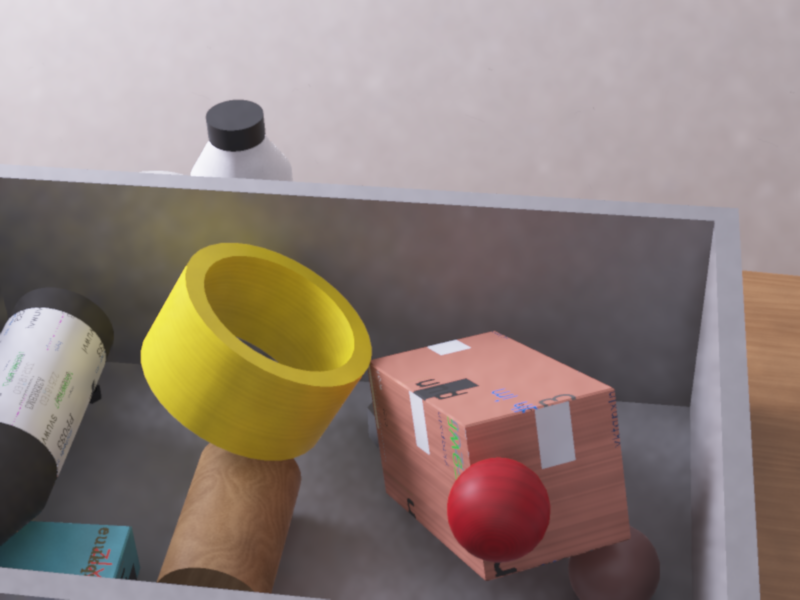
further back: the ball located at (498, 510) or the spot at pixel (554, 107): the spot at pixel (554, 107)
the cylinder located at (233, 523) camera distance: 62.9 centimetres
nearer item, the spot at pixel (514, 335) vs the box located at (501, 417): the box located at (501, 417)
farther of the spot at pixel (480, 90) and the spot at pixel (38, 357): the spot at pixel (480, 90)
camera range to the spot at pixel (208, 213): 71.2 centimetres
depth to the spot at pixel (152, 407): 75.7 centimetres
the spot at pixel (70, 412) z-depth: 66.4 centimetres
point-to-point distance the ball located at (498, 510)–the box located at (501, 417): 4.8 centimetres
